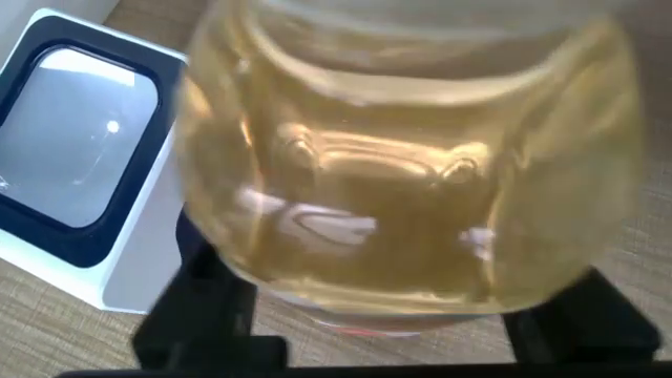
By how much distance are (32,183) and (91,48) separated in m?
0.068

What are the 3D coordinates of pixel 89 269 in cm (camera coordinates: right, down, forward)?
(-9.6, 3.2, 13.3)

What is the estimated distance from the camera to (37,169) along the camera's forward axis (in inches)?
5.98

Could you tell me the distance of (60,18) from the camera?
0.166 meters

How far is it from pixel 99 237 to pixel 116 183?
25mm

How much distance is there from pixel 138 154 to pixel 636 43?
26.0 centimetres

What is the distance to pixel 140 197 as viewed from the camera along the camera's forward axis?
0.475ft

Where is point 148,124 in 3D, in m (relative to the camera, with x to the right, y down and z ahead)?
(-0.086, -0.029, 0.156)

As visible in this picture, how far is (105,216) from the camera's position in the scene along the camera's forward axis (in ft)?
0.464

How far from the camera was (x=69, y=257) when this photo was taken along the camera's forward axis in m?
0.134

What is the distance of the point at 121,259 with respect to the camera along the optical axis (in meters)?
0.137

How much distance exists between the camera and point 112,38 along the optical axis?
16.2cm

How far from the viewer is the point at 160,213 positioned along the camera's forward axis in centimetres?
15.0

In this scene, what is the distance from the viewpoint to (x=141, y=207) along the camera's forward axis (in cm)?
14.4

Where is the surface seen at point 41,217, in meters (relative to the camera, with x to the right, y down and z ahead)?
(-0.121, 0.013, 0.140)
